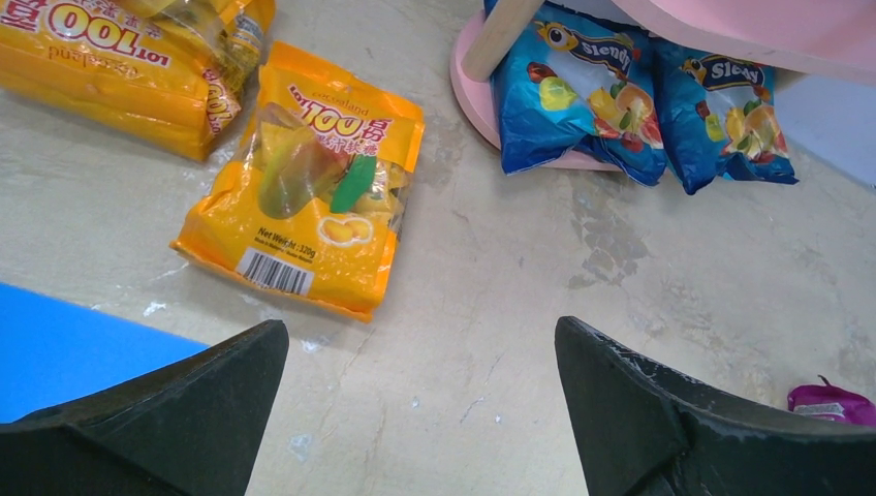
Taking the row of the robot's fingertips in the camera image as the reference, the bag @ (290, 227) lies above it.
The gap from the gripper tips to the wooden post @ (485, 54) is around 0.309 metres.
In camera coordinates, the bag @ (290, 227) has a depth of 0.278 metres.
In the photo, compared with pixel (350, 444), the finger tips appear higher.
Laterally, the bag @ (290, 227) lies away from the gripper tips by 0.089 metres left.
